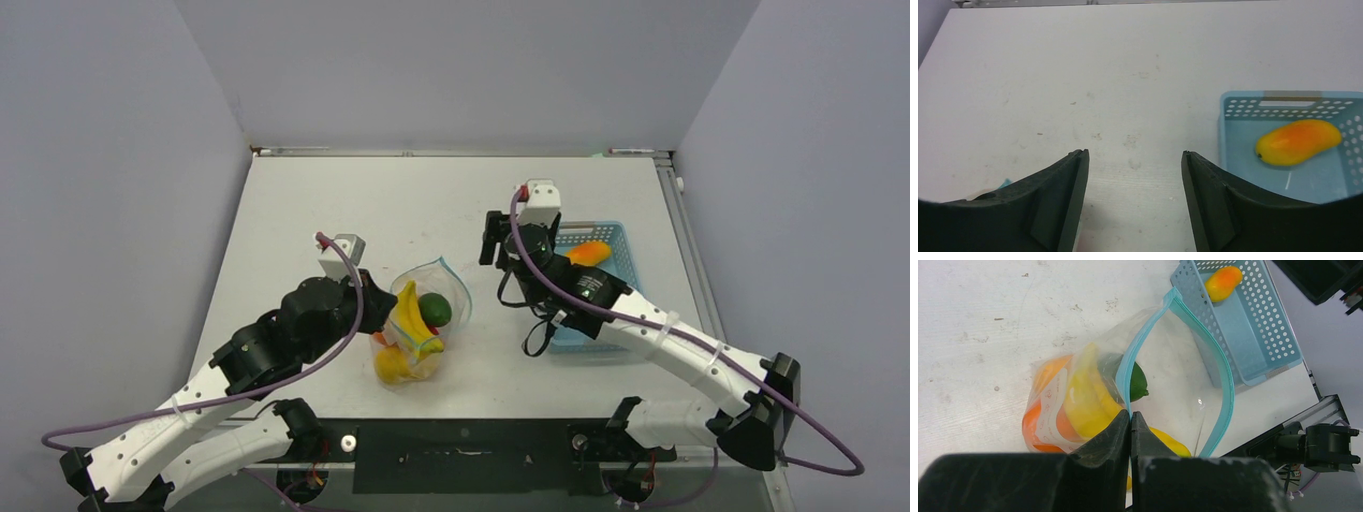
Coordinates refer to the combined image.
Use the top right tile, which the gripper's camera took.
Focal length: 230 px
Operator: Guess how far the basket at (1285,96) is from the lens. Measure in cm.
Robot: I'd say 33.4 centimetres.
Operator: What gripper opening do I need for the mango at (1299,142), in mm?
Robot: 58 millimetres wide.
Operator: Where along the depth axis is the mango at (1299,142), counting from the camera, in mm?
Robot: Looks like 335 millimetres.
